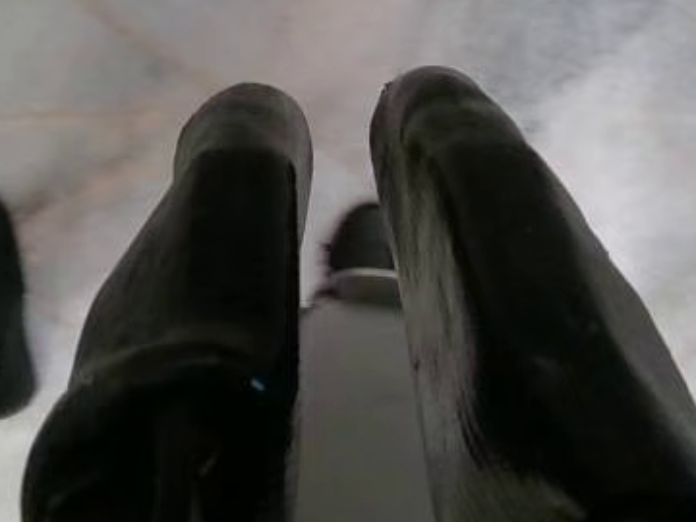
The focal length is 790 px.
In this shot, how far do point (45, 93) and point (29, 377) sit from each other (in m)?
0.246

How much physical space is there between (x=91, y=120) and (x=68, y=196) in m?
0.069

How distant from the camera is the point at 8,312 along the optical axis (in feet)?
2.135

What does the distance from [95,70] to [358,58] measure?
221 millimetres

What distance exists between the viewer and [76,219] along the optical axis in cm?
66.1

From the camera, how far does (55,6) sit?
0.624m

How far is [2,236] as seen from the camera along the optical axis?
64.7 cm

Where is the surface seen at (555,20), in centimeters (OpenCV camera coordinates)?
(16.9, -19.6, 62.5)

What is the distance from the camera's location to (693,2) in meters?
0.622

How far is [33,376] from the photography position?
68.3cm

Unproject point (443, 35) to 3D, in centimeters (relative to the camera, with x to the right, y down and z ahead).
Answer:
(7.8, -18.4, 62.6)

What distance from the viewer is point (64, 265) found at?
670 millimetres

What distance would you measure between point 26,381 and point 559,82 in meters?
0.519

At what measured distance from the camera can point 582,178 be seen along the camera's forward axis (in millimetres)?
653

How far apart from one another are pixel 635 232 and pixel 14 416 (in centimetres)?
56.4

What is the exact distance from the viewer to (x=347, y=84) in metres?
0.636

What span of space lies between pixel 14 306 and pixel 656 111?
1.841 ft

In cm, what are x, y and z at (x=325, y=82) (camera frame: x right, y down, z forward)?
(-1.9, -14.9, 63.6)
